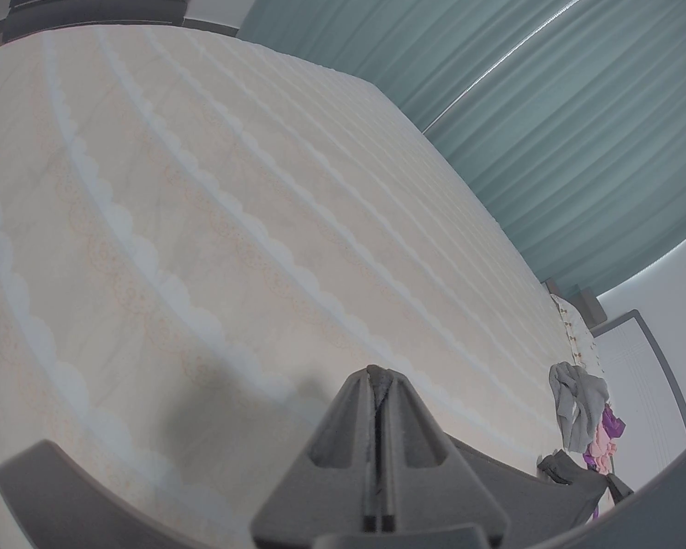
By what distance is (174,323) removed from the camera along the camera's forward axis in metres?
0.124

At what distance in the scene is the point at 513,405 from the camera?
0.285 meters

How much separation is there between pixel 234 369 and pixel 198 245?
3.28 inches

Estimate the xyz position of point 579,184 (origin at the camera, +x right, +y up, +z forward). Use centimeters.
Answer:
(135.5, 50.4, 91.3)

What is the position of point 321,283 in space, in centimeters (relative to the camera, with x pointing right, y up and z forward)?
(-1.8, -0.7, 20.1)

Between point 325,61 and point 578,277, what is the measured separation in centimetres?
229.2

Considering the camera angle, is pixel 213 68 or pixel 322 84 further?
pixel 322 84

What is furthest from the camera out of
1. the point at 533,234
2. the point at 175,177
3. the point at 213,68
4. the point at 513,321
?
the point at 533,234

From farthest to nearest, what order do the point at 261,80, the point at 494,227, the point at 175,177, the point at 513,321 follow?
1. the point at 494,227
2. the point at 513,321
3. the point at 261,80
4. the point at 175,177

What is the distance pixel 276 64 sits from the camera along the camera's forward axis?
39.0cm

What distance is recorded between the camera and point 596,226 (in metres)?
0.972

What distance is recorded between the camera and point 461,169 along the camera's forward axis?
3.977 feet

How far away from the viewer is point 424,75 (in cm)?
101.2

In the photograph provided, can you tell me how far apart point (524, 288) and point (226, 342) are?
880 mm

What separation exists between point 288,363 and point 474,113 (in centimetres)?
147.2

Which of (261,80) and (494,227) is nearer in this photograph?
(261,80)

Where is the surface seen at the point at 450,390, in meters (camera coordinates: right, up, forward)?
(0.111, -0.126, 0.227)

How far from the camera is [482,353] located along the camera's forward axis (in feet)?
0.988

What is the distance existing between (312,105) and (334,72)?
0.447 meters

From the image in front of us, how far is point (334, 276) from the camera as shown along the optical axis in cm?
21.4

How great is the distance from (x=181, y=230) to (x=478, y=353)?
14.10 inches

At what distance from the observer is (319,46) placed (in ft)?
3.757
